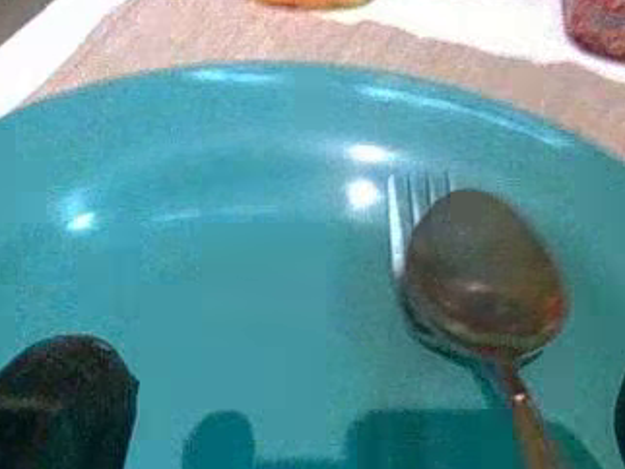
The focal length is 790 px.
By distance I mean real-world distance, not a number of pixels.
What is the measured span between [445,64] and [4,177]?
18.2 centimetres

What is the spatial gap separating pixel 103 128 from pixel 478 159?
0.342ft

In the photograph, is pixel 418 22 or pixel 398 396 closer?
pixel 398 396

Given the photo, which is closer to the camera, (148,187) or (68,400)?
(68,400)

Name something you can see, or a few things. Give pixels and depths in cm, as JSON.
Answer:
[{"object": "fork", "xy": [402, 208], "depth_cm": 21.7}, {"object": "spoon", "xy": [490, 287], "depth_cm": 19.0}]

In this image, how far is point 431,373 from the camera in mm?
185

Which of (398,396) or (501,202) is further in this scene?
(501,202)

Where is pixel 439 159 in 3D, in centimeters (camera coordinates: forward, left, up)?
(22.2, -3.6, 2.1)

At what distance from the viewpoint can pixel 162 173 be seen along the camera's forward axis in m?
0.22

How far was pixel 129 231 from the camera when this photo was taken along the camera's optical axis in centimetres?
21.2

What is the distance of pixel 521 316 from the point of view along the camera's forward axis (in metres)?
0.18

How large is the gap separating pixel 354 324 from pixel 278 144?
0.202ft

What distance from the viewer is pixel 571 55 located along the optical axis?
1.110 feet

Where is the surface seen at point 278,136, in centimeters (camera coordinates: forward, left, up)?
(22.9, 1.0, 2.8)

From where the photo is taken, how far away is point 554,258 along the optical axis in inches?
7.85

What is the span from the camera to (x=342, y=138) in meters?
0.23

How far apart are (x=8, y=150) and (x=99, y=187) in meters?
0.03

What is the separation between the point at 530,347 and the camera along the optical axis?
181 millimetres
